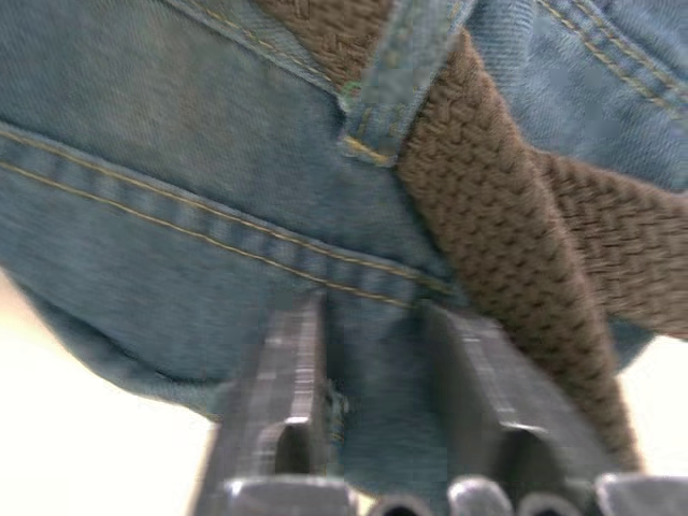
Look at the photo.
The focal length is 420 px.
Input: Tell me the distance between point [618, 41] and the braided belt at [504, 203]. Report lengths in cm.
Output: 6.0
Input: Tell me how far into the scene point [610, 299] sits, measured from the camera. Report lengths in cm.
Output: 9.8
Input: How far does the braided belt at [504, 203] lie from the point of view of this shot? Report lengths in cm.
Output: 8.3
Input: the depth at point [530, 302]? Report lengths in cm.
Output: 8.5
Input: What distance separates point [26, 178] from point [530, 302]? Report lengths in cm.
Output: 10.7
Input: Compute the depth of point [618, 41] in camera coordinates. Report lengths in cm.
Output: 10.3
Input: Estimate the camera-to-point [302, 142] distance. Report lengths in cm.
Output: 9.4
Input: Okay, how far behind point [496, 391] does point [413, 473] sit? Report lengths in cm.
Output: 3.6
